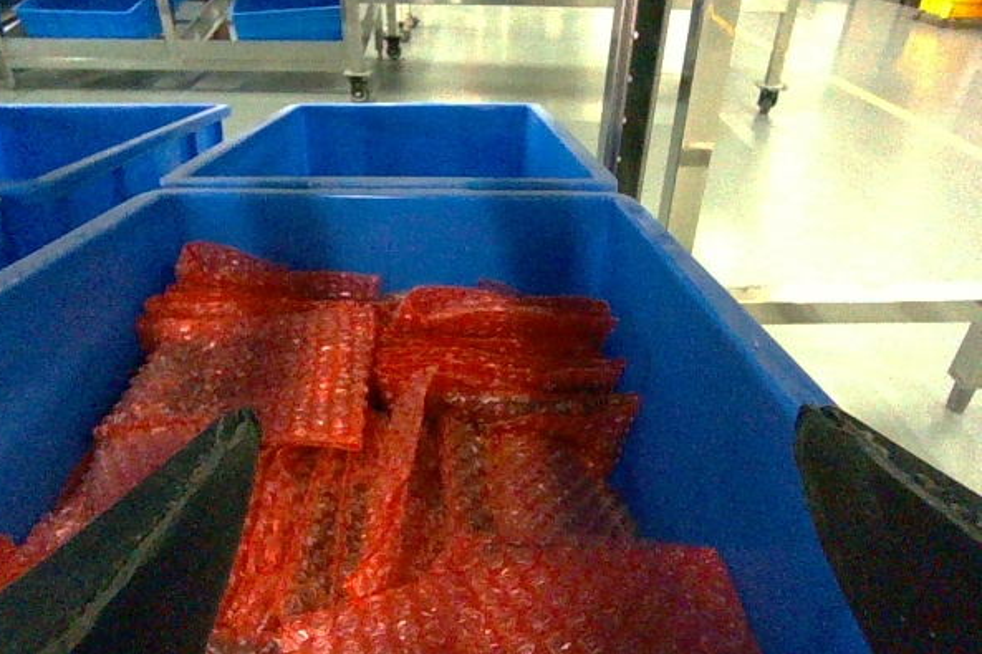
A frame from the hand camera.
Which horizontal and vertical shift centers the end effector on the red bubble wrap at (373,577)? You'd go 4.4 cm to the left and 14.7 cm down.
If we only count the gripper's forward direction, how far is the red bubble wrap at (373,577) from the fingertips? Estimated 8.2 cm.
